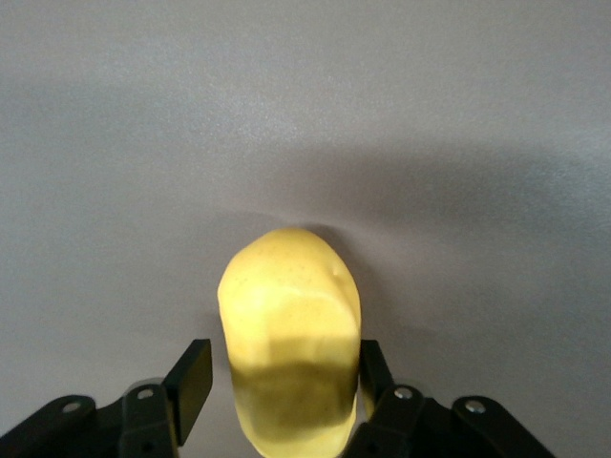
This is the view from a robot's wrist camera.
**I'd like to know which is nearer the camera: the spot at 419,171 or the potato @ 292,325.**
potato @ 292,325

**What's the range from the camera to the spot at 576,190 in centimeters? Digits only.**
14.0

**How far off is the spot at 304,22 from whoever took this picture in centimeters? Digits only.**
14.2

